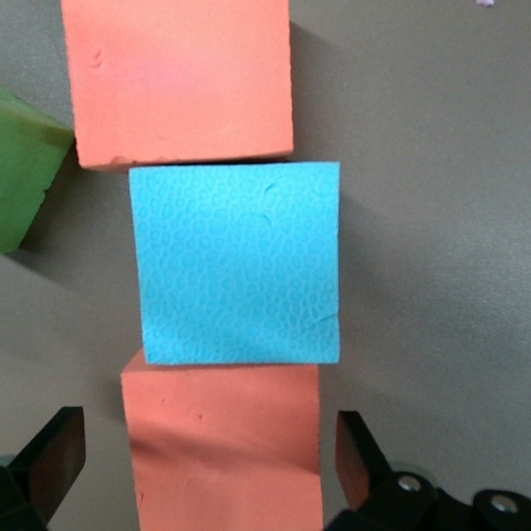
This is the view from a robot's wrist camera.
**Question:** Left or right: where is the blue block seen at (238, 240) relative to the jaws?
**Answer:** right

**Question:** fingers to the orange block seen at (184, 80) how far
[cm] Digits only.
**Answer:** 12

